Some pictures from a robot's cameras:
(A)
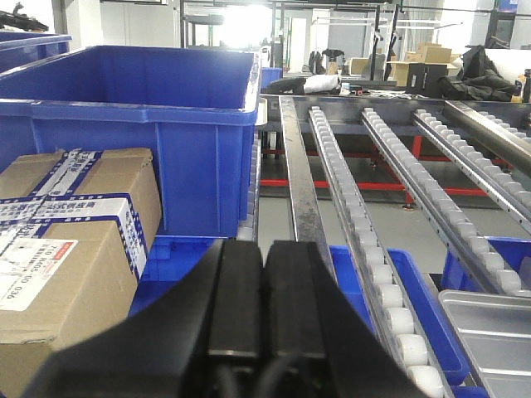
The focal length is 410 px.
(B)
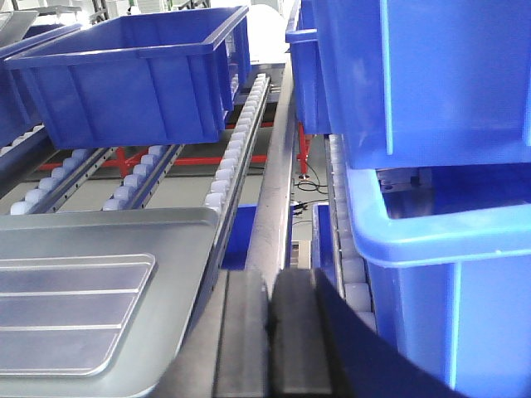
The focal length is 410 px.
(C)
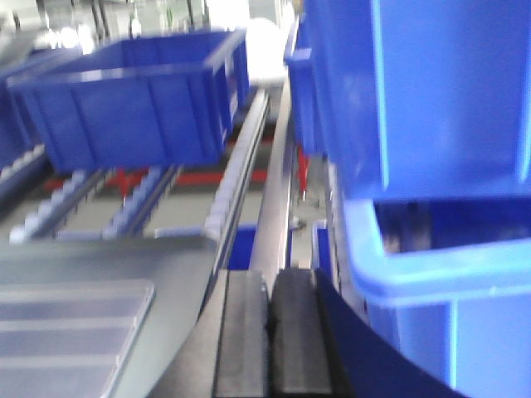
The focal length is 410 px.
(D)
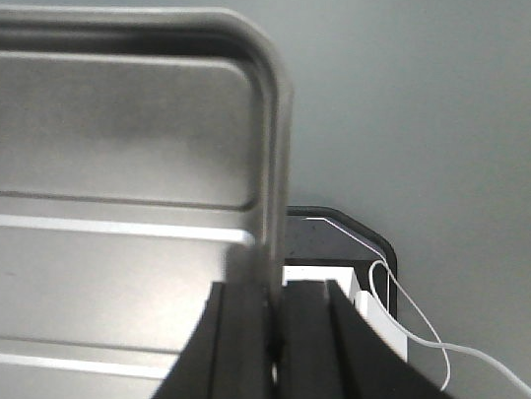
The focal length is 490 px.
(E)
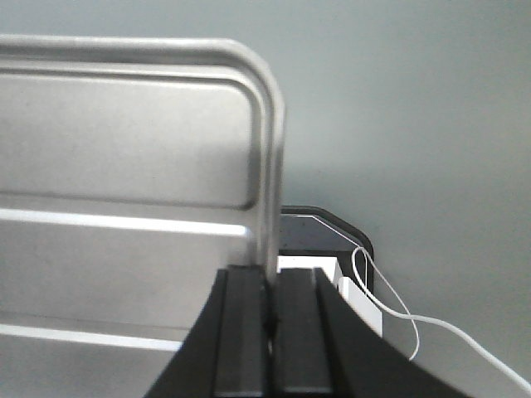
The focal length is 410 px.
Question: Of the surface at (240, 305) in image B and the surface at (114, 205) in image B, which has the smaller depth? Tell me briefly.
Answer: Going with the surface at (240, 305) in image B.

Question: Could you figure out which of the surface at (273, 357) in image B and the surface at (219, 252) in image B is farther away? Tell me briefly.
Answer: The surface at (219, 252) in image B, I'd say.

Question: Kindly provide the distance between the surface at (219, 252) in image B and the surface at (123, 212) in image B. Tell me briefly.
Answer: It's about 14.3 centimetres.

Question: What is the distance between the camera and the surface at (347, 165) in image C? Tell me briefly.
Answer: Its depth is about 24.1 centimetres.

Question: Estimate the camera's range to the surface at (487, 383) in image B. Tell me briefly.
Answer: About 23.9 centimetres.

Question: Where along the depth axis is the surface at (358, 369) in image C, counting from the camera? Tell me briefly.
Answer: Maybe 6.8 centimetres.

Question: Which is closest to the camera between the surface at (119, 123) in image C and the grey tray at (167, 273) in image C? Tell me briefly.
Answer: I'd say the grey tray at (167, 273) in image C.

